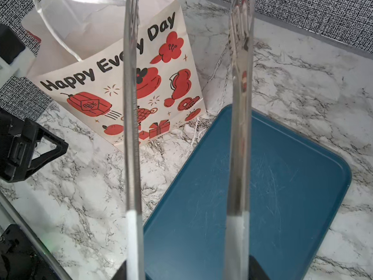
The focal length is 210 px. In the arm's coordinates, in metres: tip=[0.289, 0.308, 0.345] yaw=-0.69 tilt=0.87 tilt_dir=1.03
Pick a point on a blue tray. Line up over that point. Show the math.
Blue tray: pixel (271, 196)
Going straight down, the gripper lands at: (219, 253)
Offset right in the image ≈ 0.101 m
Offset up in the image ≈ 0.094 m
Image right, in the arm's axes = (cos(yaw), sin(yaw)) = (cos(-0.69), sin(-0.69)) = (0.771, -0.637)
Image up, in the arm's axes = (-sin(yaw), cos(yaw)) = (0.637, 0.771)
Move = offset right × image right + offset up × image up = 0.101 × (0.771, -0.637) + 0.094 × (0.637, 0.771) = (0.138, 0.008) m
Target = tip + move = (0.289, 0.308) + (0.138, 0.008) = (0.427, 0.316) m
Length of the move = √(0.138² + 0.008²) = 0.138 m
Lined up before moving (within 0.02 m)? 0.138 ≥ 0.02, so no
